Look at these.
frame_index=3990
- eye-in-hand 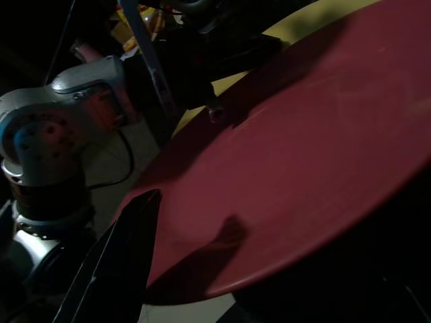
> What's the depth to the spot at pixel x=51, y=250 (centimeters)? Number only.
24.3
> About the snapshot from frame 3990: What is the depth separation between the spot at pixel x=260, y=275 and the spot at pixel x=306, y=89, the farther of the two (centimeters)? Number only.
9.5
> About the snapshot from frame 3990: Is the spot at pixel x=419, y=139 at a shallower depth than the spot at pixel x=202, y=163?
Yes
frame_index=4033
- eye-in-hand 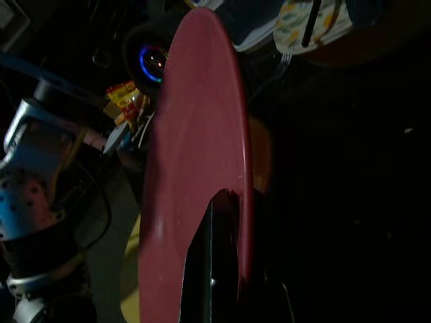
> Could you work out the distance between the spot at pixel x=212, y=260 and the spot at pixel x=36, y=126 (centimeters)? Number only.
25.5
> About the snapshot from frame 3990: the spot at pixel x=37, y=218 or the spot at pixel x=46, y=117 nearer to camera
spot at pixel x=46, y=117
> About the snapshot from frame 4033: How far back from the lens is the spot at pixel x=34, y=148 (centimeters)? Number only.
25.7
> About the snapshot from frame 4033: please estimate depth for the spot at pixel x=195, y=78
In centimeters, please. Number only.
16.4
